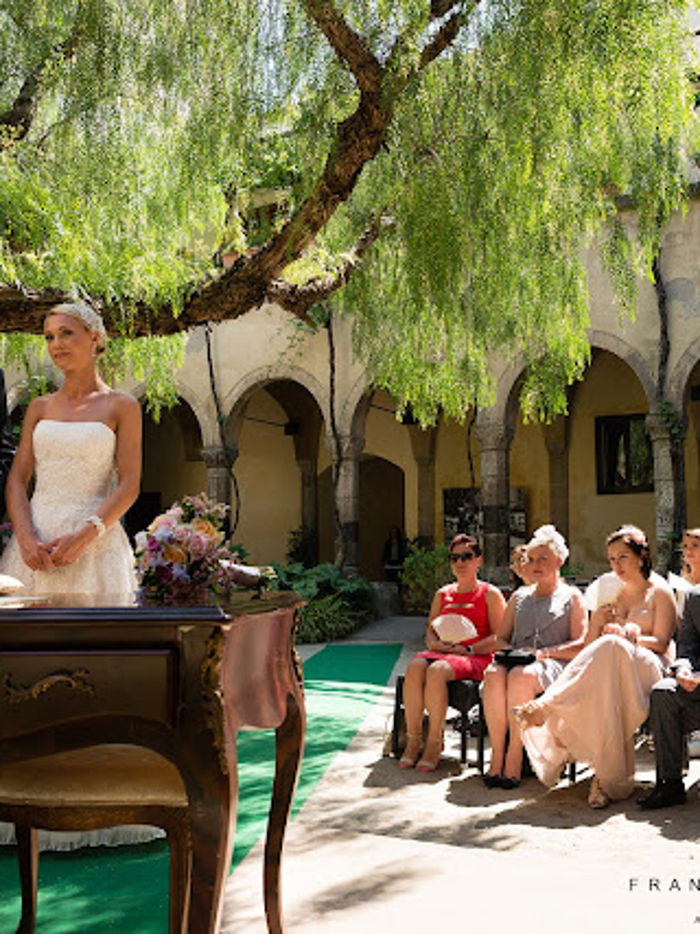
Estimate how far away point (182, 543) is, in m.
2.605
